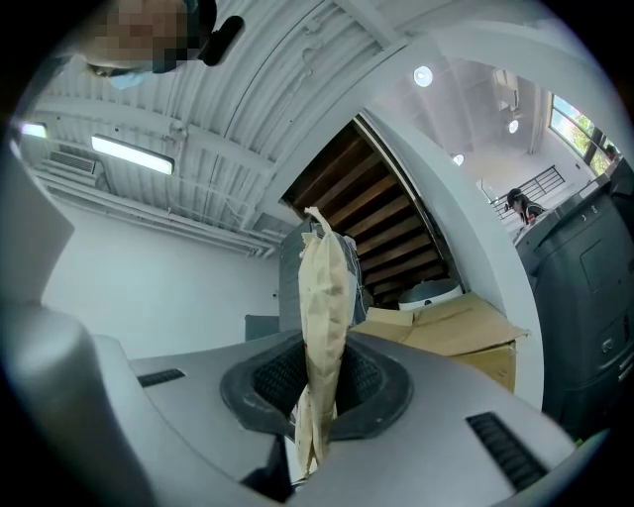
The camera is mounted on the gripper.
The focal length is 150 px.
Question: From this vantage point, how far off is the spot at (282, 279)? In metres, please.
Answer: 1.24m

Question: the spot at (182, 287) vs the spot at (408, 175), which is further away
Answer: the spot at (182, 287)

Question: Is the spot at (264, 184) more in the foreground than the spot at (254, 333)? (Y/N)
Answer: Y

Question: From the camera, how far is the spot at (211, 213)? In metres, please.
Answer: 2.11m

Question: Measure the spot at (211, 213) to the spot at (282, 279), straight line. In metres, please.
Answer: 1.91m

Question: the spot at (347, 212) further than 3.9m from cam
(Y/N)
Answer: N

Question: what's the real distance the spot at (347, 212) to the spot at (182, 287)
In metres, please.
Answer: 2.54m

